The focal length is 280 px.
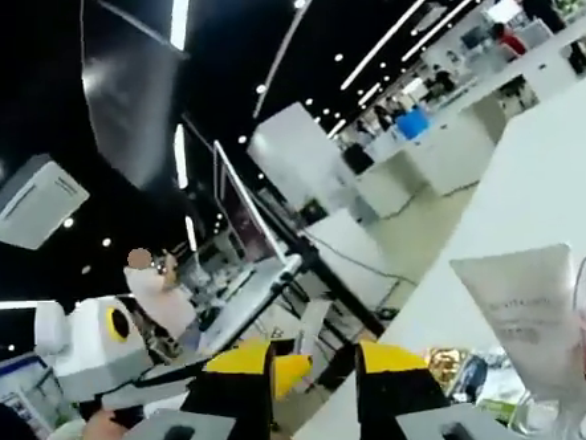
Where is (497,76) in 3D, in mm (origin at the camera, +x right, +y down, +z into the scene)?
(2039, -1490, 1996)

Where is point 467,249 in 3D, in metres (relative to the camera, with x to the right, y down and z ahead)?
(0.310, 0.053, 0.430)

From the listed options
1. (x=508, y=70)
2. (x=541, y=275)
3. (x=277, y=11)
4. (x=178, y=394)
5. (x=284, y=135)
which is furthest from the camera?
(x=284, y=135)

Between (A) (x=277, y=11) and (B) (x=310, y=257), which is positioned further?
(A) (x=277, y=11)

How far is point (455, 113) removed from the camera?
7.041ft

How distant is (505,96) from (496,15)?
5.808ft

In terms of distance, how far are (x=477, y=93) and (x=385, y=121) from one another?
2.63 meters

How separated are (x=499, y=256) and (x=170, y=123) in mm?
557

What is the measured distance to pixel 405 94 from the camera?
456.3 centimetres

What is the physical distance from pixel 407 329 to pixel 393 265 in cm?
219.8

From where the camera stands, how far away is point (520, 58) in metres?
1.84

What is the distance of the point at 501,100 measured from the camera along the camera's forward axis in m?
2.48

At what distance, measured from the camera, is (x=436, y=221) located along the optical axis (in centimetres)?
246.8

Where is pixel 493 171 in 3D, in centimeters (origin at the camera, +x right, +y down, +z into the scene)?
(51.6, -12.9, 58.2)

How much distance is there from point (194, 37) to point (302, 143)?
262.0 cm

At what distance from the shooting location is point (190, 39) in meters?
2.17

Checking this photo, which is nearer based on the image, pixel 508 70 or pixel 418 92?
pixel 508 70

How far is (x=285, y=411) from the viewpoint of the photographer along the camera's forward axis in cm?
155.5

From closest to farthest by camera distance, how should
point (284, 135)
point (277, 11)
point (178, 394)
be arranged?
point (178, 394)
point (277, 11)
point (284, 135)

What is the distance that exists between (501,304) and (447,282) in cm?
35.1

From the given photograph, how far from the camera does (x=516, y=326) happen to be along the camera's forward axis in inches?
3.56

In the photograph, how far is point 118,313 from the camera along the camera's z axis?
17.3 cm

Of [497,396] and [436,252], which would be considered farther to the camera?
[436,252]
